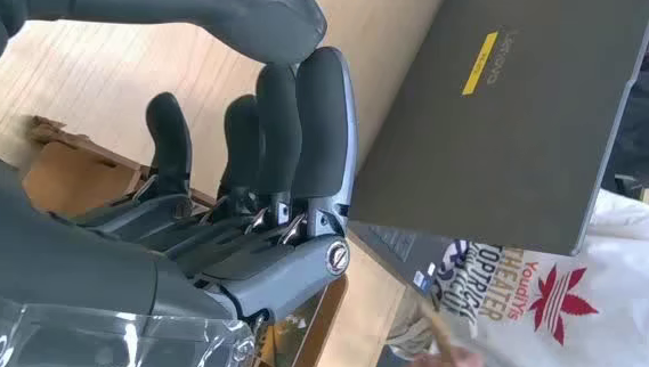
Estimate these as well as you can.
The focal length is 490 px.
Query: quick q: the surface at (407,51) under 80 cm from the cam? Return a boolean.
Result: true
Query: Please compare the surface at (601,145) and the surface at (581,49) and say which is nearer to the camera.
Result: surface at (601,145)
Query: Depth reading at the surface at (29,75), in centimetres?
Result: 27.0
Query: Need depth of the surface at (157,76) from the camera. Use centimetres.
Result: 33.1
Query: How far into the scene is the surface at (338,24), counting from the camera, in centimetres?
Result: 45.4
Query: i need the depth for the surface at (82,109)
Use centimetres.
Result: 29.8
